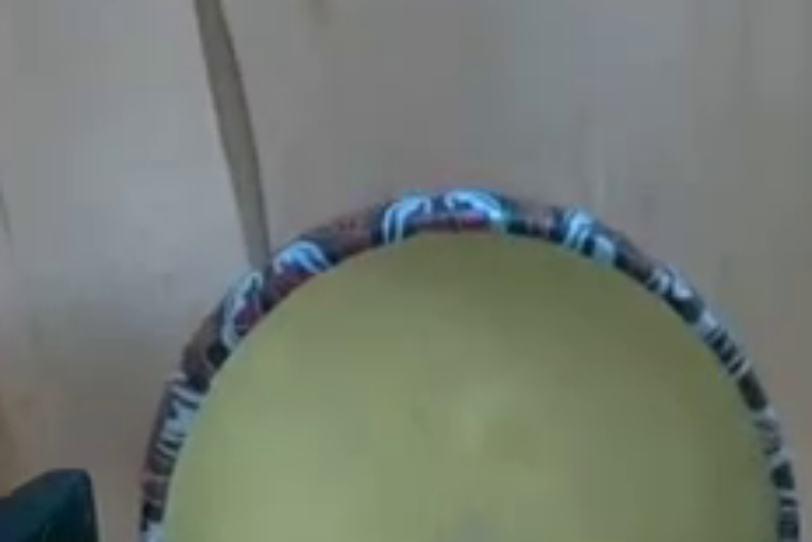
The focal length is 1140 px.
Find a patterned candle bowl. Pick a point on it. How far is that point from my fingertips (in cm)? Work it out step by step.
Where the fingertips would meet: at (506, 533), depth ≈ 10.9 cm
Patterned candle bowl: at (470, 522), depth ≈ 11.0 cm
Ahead = object depth − fingertip depth = 11.0 − 10.9 = 0.1 cm
Right of the fingertips ≈ -0.3 cm
Down from the fingertips ≈ -0.1 cm
Distance = √(ahead² + right² + down²) = √(0.1² + (-0.3)² + (-0.1)²) = 0.3 cm
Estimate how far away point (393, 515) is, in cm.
11.0
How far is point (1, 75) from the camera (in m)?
0.130
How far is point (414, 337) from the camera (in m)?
0.108
